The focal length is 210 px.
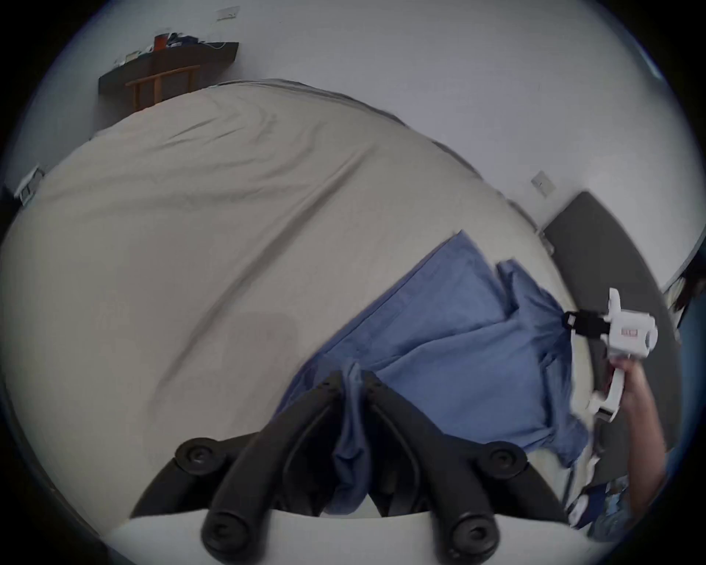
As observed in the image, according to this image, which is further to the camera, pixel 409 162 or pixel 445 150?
pixel 445 150

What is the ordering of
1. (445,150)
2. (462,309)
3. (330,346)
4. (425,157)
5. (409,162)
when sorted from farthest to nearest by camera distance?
(445,150)
(425,157)
(409,162)
(462,309)
(330,346)

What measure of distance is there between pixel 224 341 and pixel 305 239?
0.133m

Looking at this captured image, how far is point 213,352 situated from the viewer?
0.131 m

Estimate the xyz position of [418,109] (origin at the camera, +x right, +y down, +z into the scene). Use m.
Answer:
(0.331, -0.886, 0.787)

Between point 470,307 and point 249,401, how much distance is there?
0.295 metres

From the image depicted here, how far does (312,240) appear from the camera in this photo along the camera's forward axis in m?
0.225

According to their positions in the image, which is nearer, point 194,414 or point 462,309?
point 194,414

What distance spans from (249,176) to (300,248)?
5.64 inches

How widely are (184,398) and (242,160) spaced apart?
0.311 meters

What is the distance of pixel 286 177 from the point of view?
265 millimetres

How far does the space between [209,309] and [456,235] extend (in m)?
0.400

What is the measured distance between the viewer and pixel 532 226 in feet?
3.378

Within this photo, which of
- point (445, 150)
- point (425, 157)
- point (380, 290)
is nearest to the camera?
point (380, 290)

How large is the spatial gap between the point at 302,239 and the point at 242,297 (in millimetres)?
92

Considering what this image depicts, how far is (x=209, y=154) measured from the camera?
0.779ft

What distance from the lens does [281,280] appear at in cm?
18.6

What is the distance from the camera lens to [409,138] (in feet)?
2.309

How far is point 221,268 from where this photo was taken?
0.545ft

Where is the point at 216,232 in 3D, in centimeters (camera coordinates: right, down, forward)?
(-14.0, -5.2, 18.1)

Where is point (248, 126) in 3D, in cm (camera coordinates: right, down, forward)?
(-22.1, -33.0, 32.1)

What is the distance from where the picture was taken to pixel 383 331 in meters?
0.201

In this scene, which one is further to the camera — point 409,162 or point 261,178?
point 409,162
